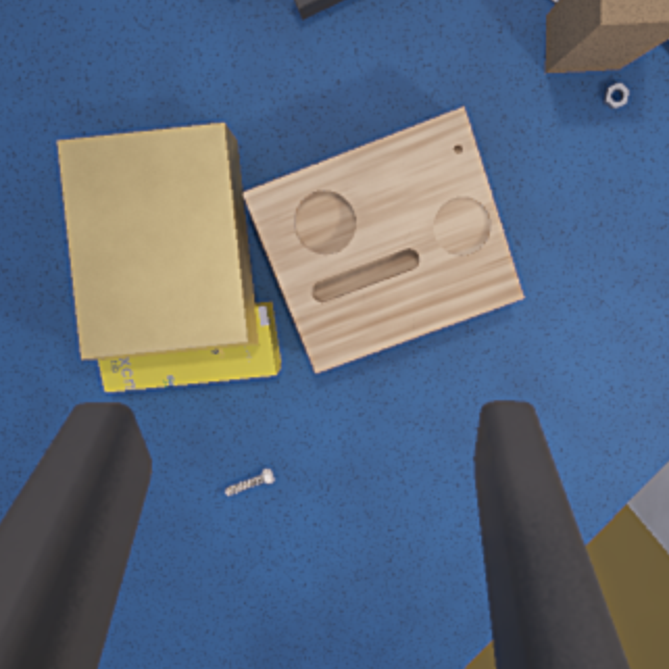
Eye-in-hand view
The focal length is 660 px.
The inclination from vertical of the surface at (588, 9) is 0 deg.
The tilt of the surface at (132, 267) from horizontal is 13 deg.
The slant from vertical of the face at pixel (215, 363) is 90 deg.
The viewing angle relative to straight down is 11 deg.
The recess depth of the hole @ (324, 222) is 1 cm.
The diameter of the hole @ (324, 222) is 4 cm.
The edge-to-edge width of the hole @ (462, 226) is 3 cm.
